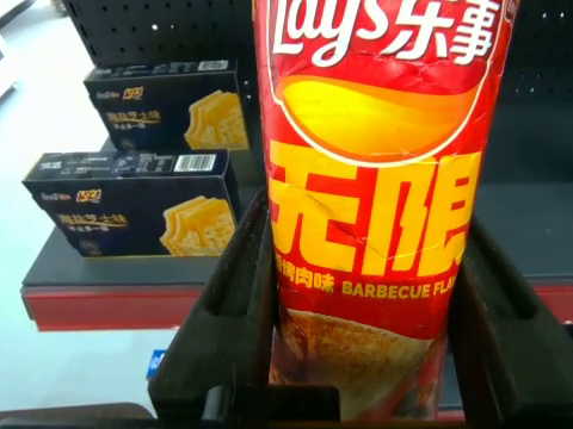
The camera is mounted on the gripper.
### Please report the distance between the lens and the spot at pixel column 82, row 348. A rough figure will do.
126 centimetres

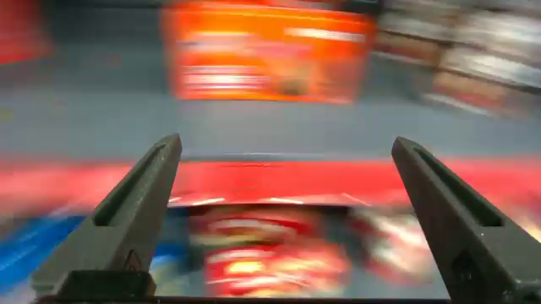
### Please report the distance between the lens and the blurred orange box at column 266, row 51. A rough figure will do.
29 centimetres

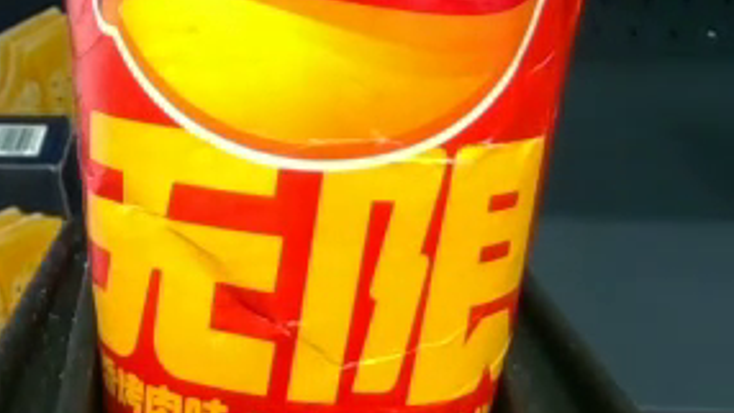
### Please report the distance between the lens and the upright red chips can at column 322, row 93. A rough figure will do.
7 centimetres

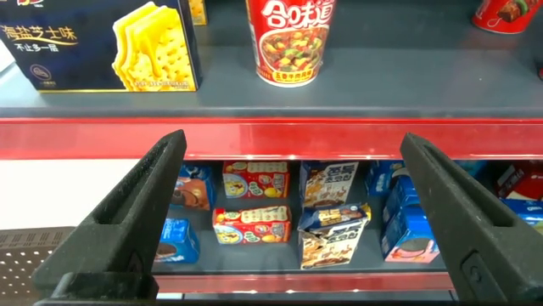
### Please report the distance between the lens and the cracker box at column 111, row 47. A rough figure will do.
24 centimetres

